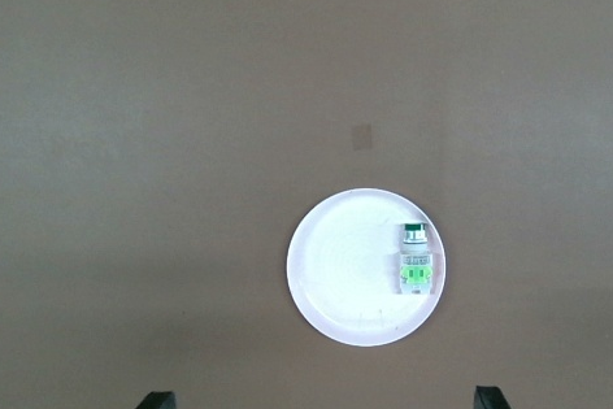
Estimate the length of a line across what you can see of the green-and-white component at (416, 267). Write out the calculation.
True size ≈ 8.1 cm
Endpoints: (416, 223), (416, 294)
Size in pixels = 294 - 223 = 71 px
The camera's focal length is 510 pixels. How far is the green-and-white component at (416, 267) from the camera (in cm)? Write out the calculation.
Distance from the camera = focal length * true size / size in pixels = 510 * 8.1 / 71 = 58.2 cm
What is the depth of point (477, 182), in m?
0.600
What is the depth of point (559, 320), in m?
0.606
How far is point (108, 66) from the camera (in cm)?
59.6
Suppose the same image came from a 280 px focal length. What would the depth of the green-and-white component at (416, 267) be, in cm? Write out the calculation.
Distance from the camera = focal length * true size / size in pixels = 280 * 8.1 / 71 = 31.9 cm
